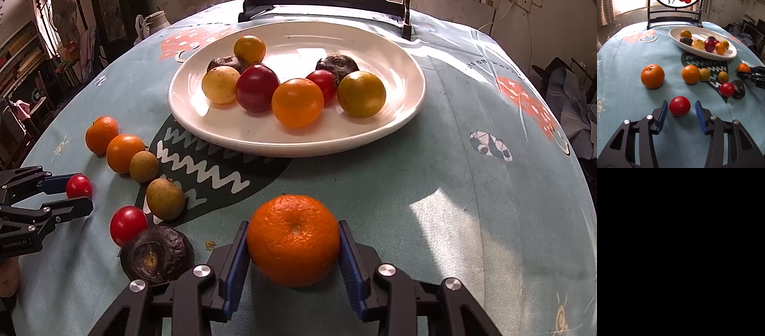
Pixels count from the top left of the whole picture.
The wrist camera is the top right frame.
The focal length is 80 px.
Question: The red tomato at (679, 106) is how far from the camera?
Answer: Roughly 10.2 cm from the viewpoint.

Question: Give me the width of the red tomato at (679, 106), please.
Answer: I'd estimate 3.1 cm.

